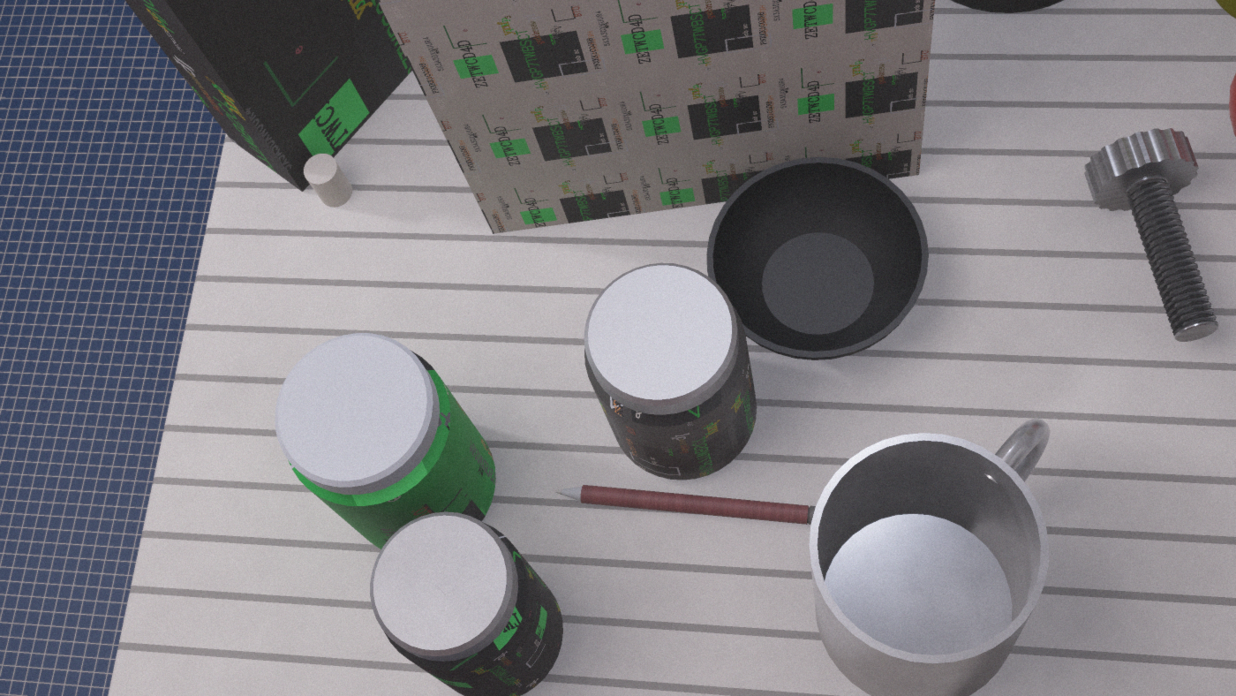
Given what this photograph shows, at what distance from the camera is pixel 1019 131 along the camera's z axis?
2.471 feet

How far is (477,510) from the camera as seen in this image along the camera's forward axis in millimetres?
700

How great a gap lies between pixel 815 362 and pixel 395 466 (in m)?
0.218

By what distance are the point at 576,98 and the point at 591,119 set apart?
0.019 meters

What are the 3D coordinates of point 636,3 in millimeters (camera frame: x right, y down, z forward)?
(7, -135, 599)

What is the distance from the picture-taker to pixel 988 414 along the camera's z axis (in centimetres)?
70.3

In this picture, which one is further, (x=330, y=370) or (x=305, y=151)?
(x=305, y=151)

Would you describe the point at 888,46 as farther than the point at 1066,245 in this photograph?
No

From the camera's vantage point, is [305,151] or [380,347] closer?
[380,347]

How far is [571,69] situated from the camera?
2.093ft

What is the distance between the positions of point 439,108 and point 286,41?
0.346ft

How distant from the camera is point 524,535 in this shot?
713 millimetres

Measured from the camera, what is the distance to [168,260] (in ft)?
5.874

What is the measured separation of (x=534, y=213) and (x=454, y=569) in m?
0.220

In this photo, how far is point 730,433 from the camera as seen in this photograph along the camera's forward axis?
26.51 inches

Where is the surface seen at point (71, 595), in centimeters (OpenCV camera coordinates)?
(-59.1, 26.8, 165.4)

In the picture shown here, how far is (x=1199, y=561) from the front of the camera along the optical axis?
26.23 inches
